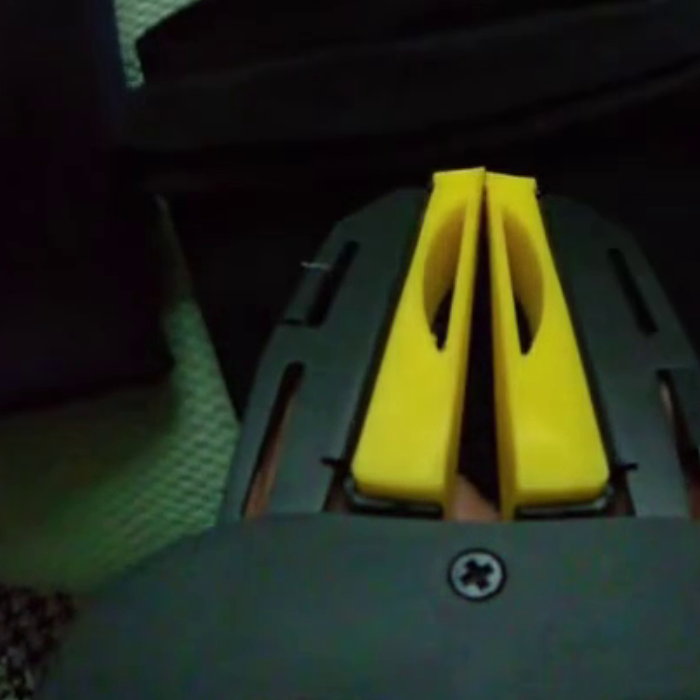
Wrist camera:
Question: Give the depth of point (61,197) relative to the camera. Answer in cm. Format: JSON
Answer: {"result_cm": 26.1}

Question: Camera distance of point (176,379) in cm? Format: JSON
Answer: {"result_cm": 33.3}

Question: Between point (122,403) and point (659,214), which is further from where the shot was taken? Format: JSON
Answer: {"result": "point (122,403)"}

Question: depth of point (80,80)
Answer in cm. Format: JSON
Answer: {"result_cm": 25.2}

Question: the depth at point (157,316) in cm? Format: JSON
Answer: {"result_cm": 30.7}

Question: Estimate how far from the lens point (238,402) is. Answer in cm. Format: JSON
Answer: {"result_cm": 32.4}

